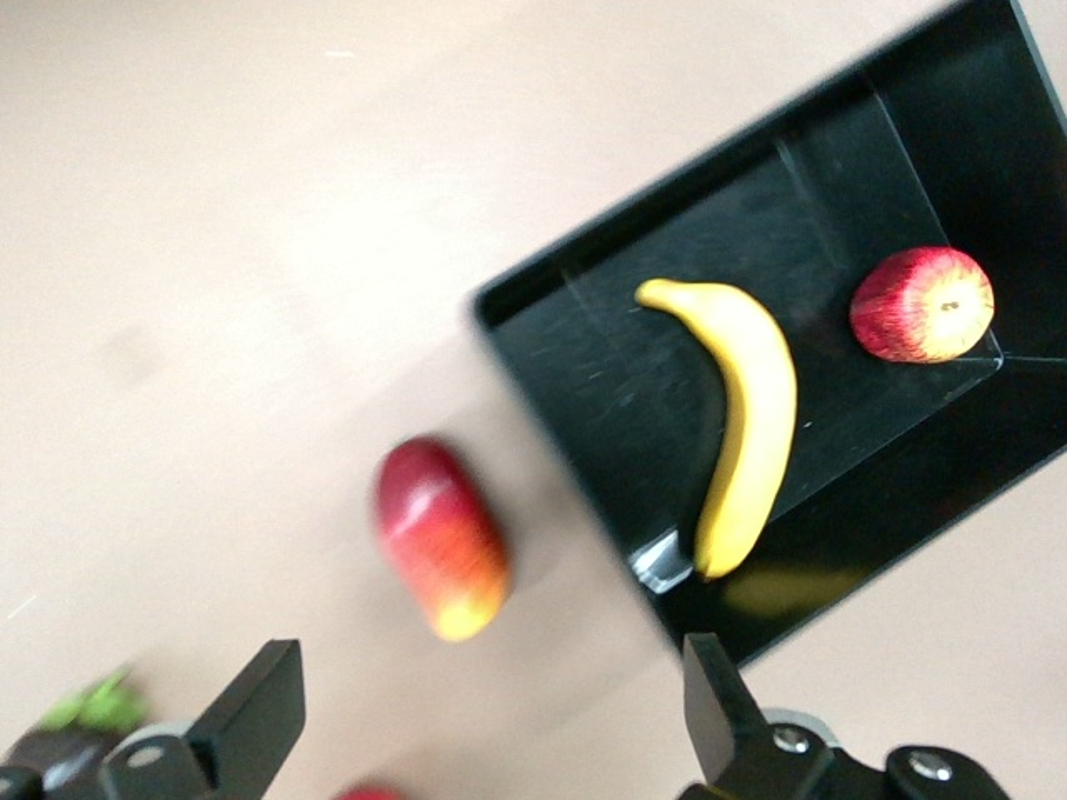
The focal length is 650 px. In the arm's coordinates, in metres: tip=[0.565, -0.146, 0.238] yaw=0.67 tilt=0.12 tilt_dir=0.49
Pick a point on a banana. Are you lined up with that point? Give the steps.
Banana: pixel (739, 332)
Where the gripper would land: (476, 464)
Error right in the image ≈ 0.160 m
Error up in the image ≈ 0.080 m
Image right, in the arm's axes = (cos(yaw), sin(yaw)) = (cos(0.67), sin(0.67)) = (0.784, 0.621)
Image up, in the arm's axes = (-sin(yaw), cos(yaw)) = (-0.621, 0.784)
Move = error right * image right + error up * image up = 0.160 * (0.784, 0.621) + 0.080 * (-0.621, 0.784) = (0.076, 0.162) m
Target = tip + move = (0.565, -0.146) + (0.076, 0.162) = (0.641, 0.016) m
Distance to move = sqrt(0.076^2 + 0.162^2) = 0.179 m
Lined up (within 0.02 m)? 0.179 >= 0.02, so no
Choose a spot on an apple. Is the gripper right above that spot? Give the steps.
Apple: pixel (921, 309)
Where the gripper would land: (476, 464)
Error right in the image ≈ 0.261 m
Error up in the image ≈ 0.092 m
Image right, in the arm's axes = (cos(yaw), sin(yaw)) = (cos(0.67), sin(0.67)) = (0.784, 0.621)
Image up, in the arm's axes = (-sin(yaw), cos(yaw)) = (-0.621, 0.784)
Move = error right * image right + error up * image up = 0.261 * (0.784, 0.621) + 0.092 * (-0.621, 0.784) = (0.147, 0.234) m
Target = tip + move = (0.565, -0.146) + (0.147, 0.234) = (0.712, 0.088) m
Distance to move = sqrt(0.147^2 + 0.234^2) = 0.276 m
Lined up (within 0.02 m)? 0.276 >= 0.02, so no
